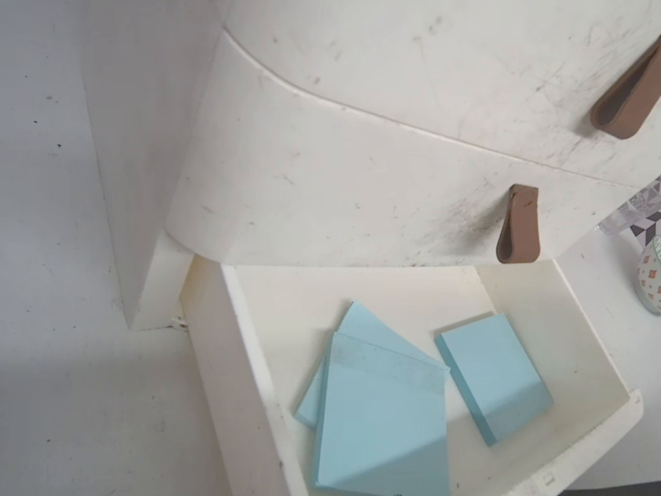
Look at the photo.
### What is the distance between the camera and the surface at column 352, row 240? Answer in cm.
19.0 centimetres

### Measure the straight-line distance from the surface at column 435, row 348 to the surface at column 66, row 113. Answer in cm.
25.4 centimetres

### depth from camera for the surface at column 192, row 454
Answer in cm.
20.7 centimetres

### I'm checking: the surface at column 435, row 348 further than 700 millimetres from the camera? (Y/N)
N

